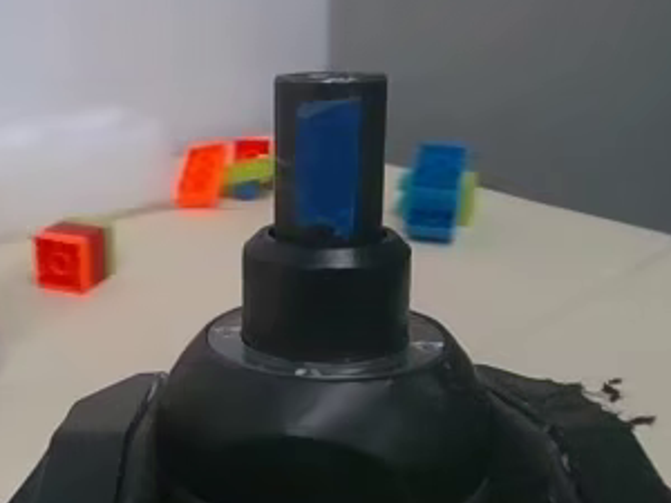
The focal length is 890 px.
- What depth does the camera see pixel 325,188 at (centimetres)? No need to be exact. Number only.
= 8
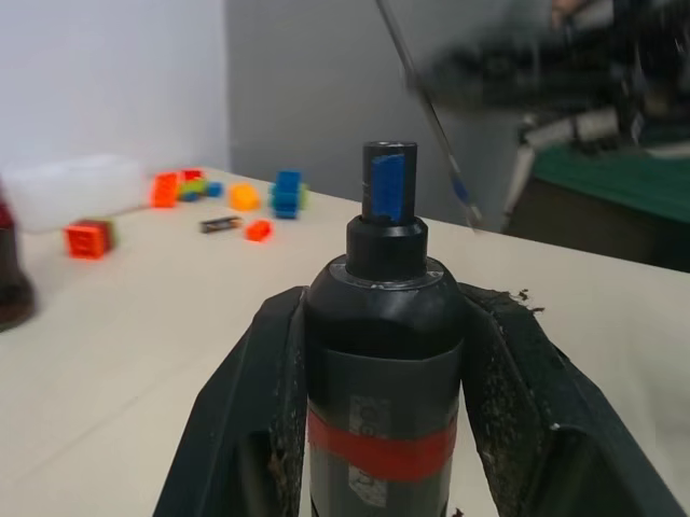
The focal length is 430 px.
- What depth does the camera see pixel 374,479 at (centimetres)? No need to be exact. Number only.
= 9
